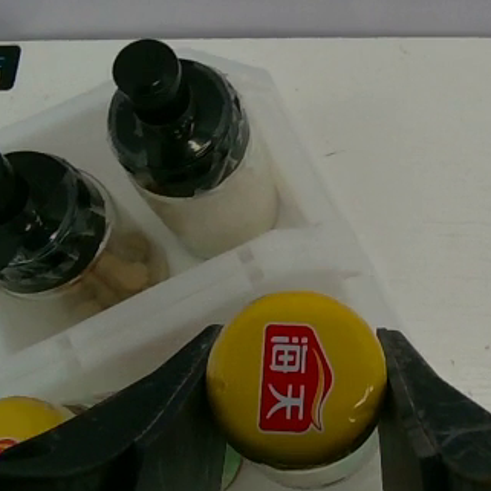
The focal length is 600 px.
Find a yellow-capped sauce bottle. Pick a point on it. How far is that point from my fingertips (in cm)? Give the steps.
Where the fingertips would meet: pixel (304, 342), depth ≈ 14.9 cm
Yellow-capped sauce bottle: pixel (295, 375), depth ≈ 10.7 cm
Forward = object depth - fingertip depth = 10.7 - 14.9 = -4.2 cm
Right of the fingertips ≈ 0.0 cm
Down from the fingertips ≈ 0.1 cm
Total distance = √(forward² + right² + down²) = √((-4.2)² + 0.0² + 0.1²) = 4.2 cm
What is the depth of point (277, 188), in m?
0.359
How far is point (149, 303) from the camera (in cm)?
28.2
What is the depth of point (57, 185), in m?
0.265
